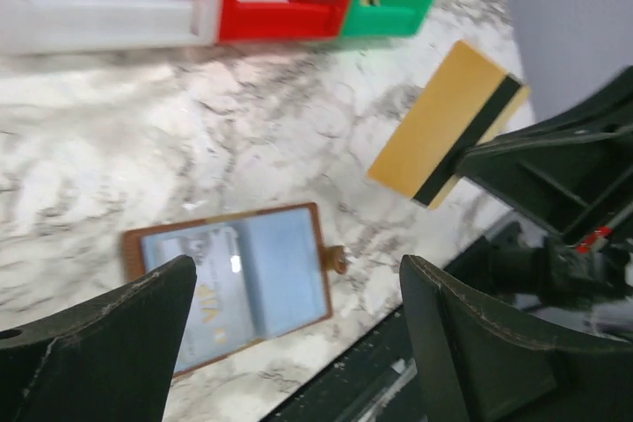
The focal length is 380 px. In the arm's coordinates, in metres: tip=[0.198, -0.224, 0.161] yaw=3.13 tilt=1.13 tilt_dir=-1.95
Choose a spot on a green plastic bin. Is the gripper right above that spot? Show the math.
Green plastic bin: at (380, 18)
Where the gripper would land: (177, 265)
Offset right in the picture ≈ 0.161 m
Offset up in the picture ≈ 0.230 m
Picture right, in the arm's axes = (cos(yaw), sin(yaw)) = (cos(3.13), sin(3.13)) = (-1.000, 0.012)
Picture up, in the arm's axes = (-sin(yaw), cos(yaw)) = (-0.012, -1.000)
Move = offset right × picture right + offset up × picture up = 0.161 × (-1.000, 0.012) + 0.230 × (-0.012, -1.000) = (-0.164, -0.228) m
Goal = tip + move = (0.198, -0.224) + (-0.164, -0.228) = (0.034, -0.452) m
Distance to move = √((-0.164)² + (-0.228)²) = 0.281 m
Lined up (within 0.02 m)? 0.281 ≥ 0.02, so no
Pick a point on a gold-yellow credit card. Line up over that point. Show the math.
Gold-yellow credit card: at (473, 96)
Where the gripper would land: (177, 265)
Offset right in the picture ≈ 0.096 m
Offset up in the picture ≈ 0.087 m
Picture right, in the arm's axes = (cos(yaw), sin(yaw)) = (cos(3.13), sin(3.13)) = (-1.000, 0.012)
Picture up, in the arm's axes = (-sin(yaw), cos(yaw)) = (-0.012, -1.000)
Move = offset right × picture right + offset up × picture up = 0.096 × (-1.000, 0.012) + 0.087 × (-0.012, -1.000) = (-0.097, -0.086) m
Goal = tip + move = (0.198, -0.224) + (-0.097, -0.086) = (0.101, -0.310) m
Distance to move = √((-0.097)² + (-0.086)²) = 0.130 m
Lined up before the move (within 0.02 m)? 0.130 ≥ 0.02, so no
